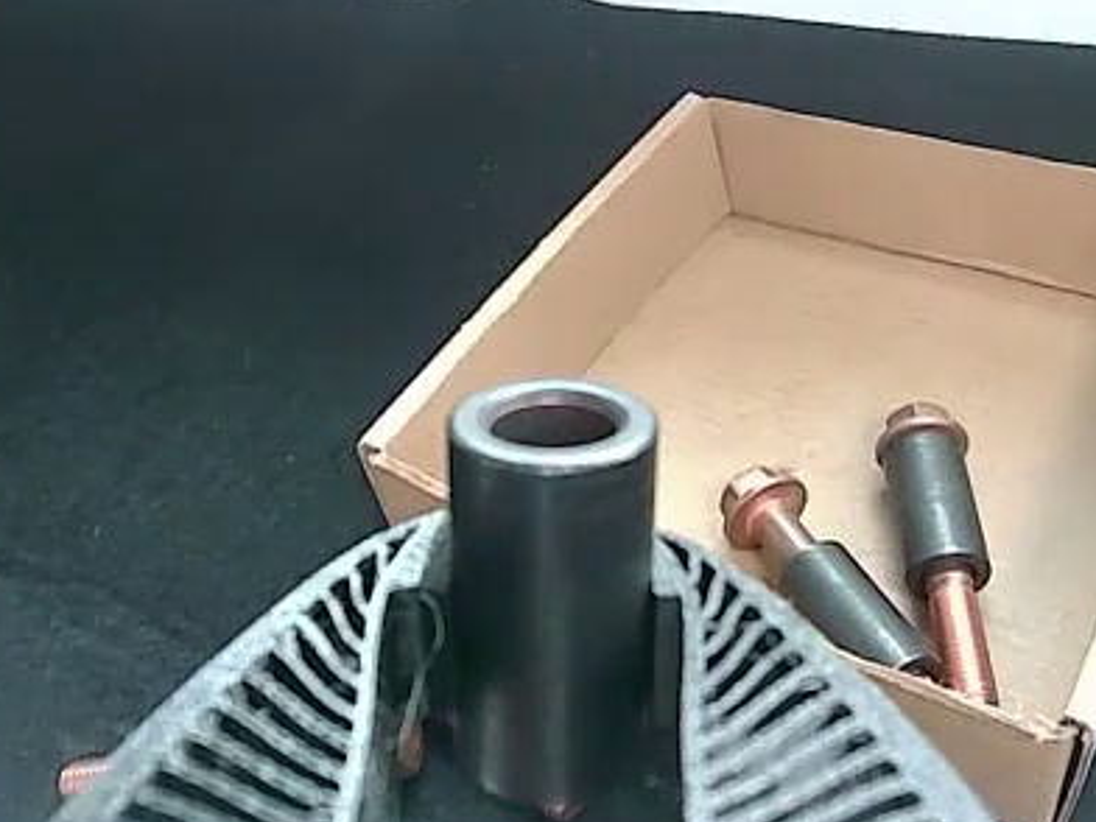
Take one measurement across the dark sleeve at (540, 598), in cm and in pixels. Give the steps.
Real size ≈ 1.9 cm
Edge pixels: (449, 598), (653, 600)
Apparent size = √((653 − 449)² + (600 − 598)²) = 204 px
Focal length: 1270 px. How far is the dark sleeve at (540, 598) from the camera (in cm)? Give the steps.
Distance from the camera = focal length × real size / apparent size = 1270 × 1.9 / 204 = 11.8 cm
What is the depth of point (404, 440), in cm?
27.7
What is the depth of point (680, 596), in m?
0.119
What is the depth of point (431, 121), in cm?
45.1
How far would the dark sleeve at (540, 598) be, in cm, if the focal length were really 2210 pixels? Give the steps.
Distance from the camera = focal length × real size / apparent size = 2210 × 1.9 / 204 = 20.6 cm
